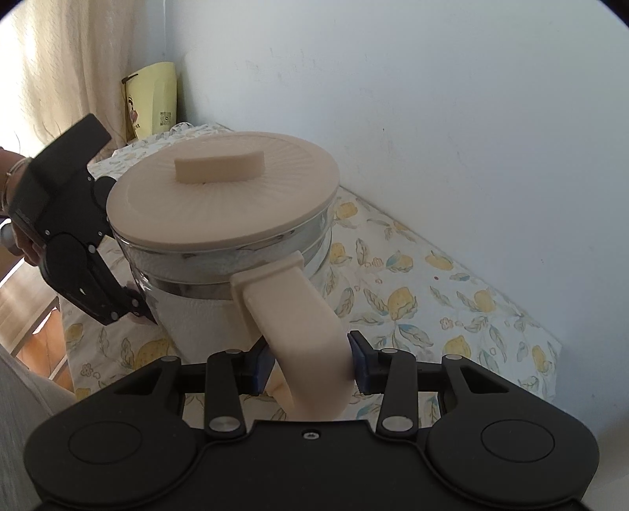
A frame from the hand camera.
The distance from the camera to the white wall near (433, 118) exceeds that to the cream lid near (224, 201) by 19.0 centimetres.
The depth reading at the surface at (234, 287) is 11.9 centimetres.
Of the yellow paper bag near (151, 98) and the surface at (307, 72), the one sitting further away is the yellow paper bag near (151, 98).
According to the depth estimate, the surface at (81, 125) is 14.6 centimetres from the camera.
